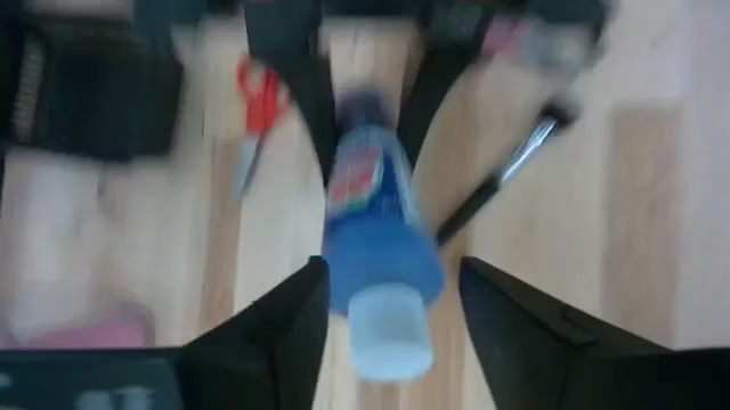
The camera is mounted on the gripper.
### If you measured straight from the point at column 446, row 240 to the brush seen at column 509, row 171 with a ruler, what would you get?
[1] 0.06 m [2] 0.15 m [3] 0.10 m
1

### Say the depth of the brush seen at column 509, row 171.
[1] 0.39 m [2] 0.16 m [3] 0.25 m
3

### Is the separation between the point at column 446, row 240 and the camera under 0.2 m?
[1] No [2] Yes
1

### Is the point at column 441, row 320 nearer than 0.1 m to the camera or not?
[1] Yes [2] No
2

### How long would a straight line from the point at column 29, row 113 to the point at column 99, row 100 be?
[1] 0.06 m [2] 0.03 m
1

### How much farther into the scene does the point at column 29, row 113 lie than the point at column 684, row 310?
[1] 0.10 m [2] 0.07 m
2

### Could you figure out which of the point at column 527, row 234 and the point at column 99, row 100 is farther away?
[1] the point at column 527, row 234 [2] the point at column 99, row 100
2

